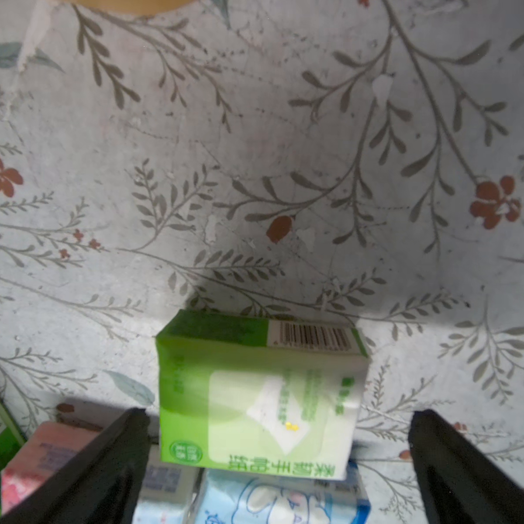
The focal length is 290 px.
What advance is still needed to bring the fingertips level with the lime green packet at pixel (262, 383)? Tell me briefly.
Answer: The lime green packet at pixel (262, 383) is 8 mm ahead.
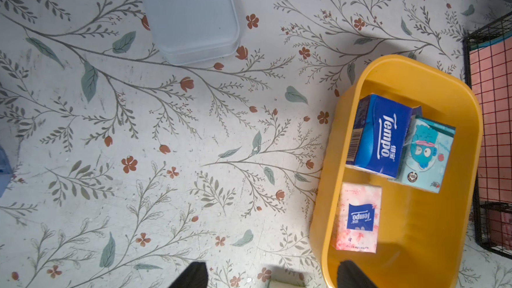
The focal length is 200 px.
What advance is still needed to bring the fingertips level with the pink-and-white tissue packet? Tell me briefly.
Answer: The pink-and-white tissue packet is 110 mm ahead.
